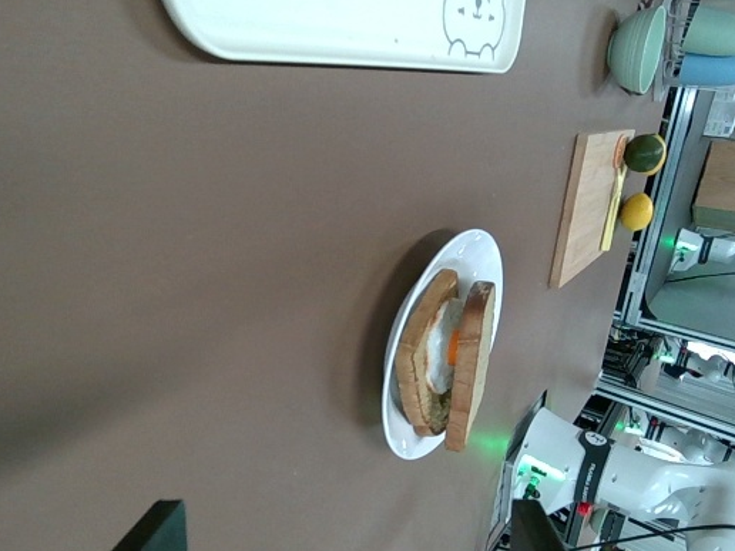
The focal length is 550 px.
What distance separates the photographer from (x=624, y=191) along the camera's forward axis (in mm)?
1168

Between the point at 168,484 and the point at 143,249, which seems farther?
the point at 168,484

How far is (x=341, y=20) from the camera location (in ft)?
1.094

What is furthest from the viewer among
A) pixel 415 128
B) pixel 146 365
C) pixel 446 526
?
pixel 446 526

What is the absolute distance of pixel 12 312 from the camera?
0.724 feet

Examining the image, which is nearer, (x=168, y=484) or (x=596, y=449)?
(x=168, y=484)

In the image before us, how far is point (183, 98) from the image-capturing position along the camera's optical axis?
0.262 metres

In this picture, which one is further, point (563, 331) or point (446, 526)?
point (563, 331)

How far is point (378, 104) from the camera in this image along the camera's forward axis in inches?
15.16

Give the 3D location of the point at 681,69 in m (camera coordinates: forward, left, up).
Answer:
(1.075, -0.616, 0.406)

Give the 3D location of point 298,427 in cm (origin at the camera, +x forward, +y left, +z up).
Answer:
(39.9, 5.0, -11.1)

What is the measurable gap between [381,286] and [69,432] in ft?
0.829

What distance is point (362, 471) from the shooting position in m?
0.499

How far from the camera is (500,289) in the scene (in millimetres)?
585

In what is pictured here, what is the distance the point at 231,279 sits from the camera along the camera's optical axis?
313 millimetres

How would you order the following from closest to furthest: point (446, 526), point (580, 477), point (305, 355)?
point (305, 355) → point (446, 526) → point (580, 477)

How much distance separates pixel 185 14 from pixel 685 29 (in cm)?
109.4

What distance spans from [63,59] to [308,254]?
179 millimetres

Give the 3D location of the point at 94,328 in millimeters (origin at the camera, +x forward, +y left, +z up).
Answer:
(251, 123, -24)

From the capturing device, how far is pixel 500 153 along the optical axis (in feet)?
1.917

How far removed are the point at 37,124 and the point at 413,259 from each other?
319mm

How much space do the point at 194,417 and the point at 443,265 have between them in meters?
0.267

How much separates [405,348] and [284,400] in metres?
0.115
